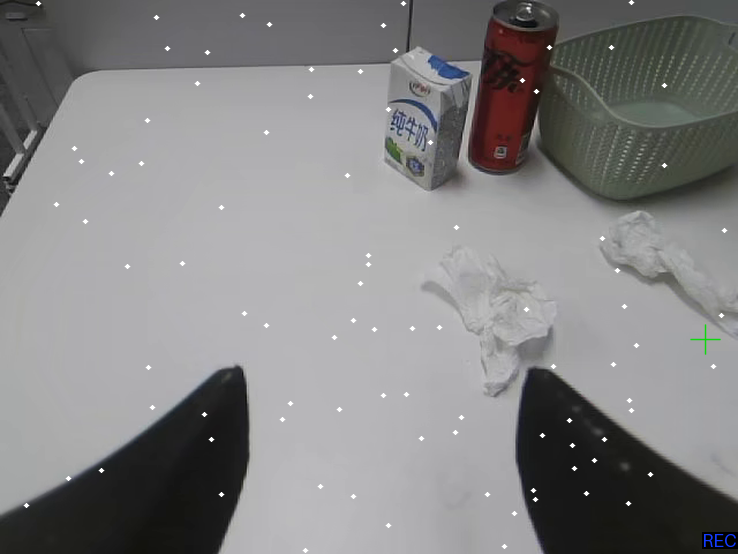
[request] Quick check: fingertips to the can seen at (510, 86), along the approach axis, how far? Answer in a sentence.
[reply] Looking down the gripper's axis, the fingertips are behind the can seen at (510, 86) by 40.9 cm.
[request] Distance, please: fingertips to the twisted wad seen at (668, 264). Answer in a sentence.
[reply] From the end effector fingertips to the twisted wad seen at (668, 264) it is 40.4 cm.
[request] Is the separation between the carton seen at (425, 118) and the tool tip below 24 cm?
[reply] no
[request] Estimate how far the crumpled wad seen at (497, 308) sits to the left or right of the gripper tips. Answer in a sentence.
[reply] Seen from the wrist camera, the crumpled wad seen at (497, 308) is offset from the fingertips by 8.9 cm right.
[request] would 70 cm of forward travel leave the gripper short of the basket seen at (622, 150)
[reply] no
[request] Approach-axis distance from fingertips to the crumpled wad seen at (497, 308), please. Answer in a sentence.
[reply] Along the gripper's pointing direction, the crumpled wad seen at (497, 308) lies ahead of the fingertips by 27.9 cm.
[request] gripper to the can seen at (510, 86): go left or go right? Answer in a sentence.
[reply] In the photo, the can seen at (510, 86) is found to the right of the gripper.
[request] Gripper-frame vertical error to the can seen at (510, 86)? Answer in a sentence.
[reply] In the gripper's frame, the can seen at (510, 86) sits relative to its pointing line, up or down, at 4.1 cm up.
